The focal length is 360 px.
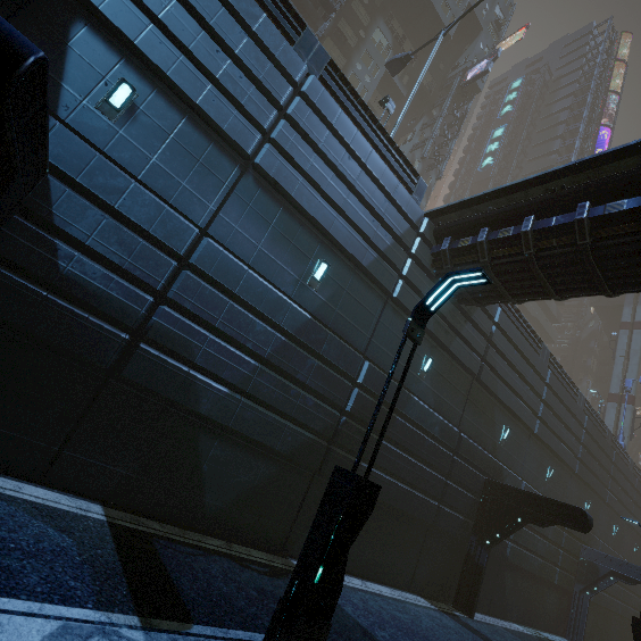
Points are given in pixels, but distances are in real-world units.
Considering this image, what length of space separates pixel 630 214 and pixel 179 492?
1248 centimetres

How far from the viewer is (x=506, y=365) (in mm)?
16592

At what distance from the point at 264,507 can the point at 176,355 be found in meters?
4.59

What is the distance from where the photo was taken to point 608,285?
34.8 feet

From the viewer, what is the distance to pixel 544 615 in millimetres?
18605

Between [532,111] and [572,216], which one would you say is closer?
[572,216]

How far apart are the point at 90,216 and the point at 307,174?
221 inches

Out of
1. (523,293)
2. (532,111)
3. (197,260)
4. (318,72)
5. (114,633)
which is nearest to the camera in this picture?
(114,633)

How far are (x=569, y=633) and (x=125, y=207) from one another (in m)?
28.6

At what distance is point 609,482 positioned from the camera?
24.6 metres

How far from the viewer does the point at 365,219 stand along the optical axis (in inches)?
454

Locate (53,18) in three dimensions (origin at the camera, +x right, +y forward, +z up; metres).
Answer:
(-5.09, 7.01, 5.74)

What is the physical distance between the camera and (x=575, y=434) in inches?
837

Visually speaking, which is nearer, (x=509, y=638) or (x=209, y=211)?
(x=209, y=211)

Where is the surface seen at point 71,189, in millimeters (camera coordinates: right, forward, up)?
(-4761, 6908, 2489)

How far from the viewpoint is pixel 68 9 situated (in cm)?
716

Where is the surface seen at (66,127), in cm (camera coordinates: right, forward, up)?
(-503, 721, 380)

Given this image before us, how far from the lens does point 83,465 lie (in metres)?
6.90

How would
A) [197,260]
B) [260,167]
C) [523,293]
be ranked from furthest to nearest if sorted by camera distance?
[523,293], [260,167], [197,260]

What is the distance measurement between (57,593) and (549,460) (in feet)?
72.9

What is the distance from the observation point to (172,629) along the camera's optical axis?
4.20 m

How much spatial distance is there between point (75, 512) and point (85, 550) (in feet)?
4.59

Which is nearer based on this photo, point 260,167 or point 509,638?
point 260,167
